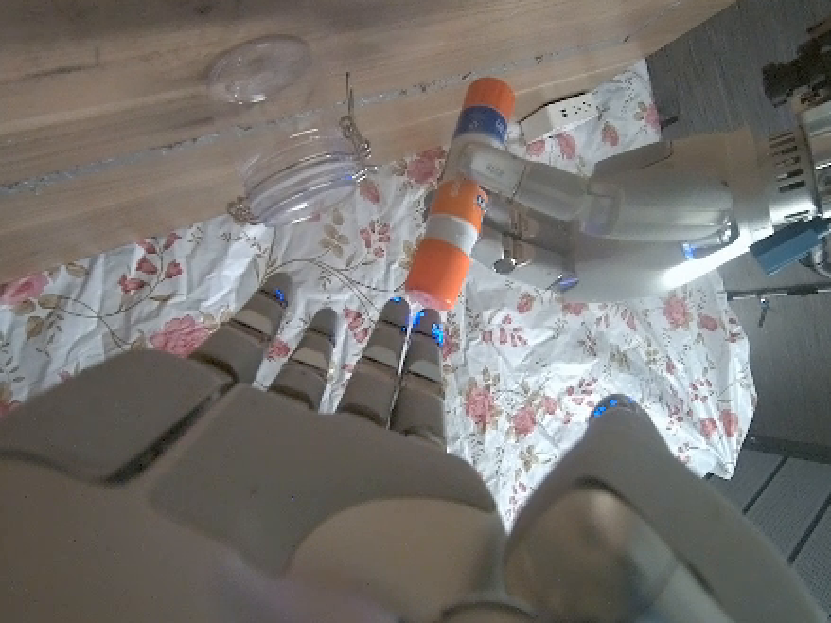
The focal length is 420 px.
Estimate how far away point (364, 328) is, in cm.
65.3
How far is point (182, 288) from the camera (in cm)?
56.7
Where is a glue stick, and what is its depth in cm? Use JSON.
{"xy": [459, 205], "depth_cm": 18.0}
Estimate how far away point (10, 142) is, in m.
0.243
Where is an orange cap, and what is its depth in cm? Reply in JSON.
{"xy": [438, 271], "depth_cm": 16.8}
